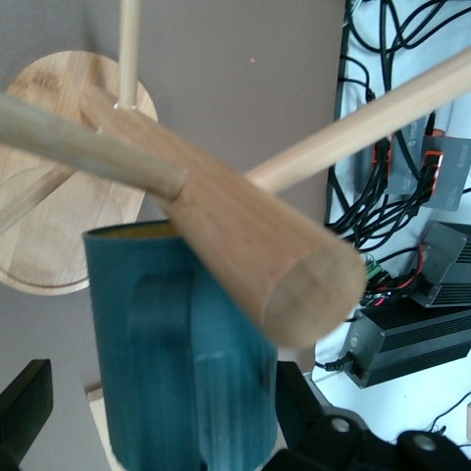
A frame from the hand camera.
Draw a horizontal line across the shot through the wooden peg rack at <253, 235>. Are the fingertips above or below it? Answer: below
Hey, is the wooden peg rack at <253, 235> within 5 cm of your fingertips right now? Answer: no
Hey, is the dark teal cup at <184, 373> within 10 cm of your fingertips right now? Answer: yes
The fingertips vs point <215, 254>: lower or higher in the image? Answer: lower
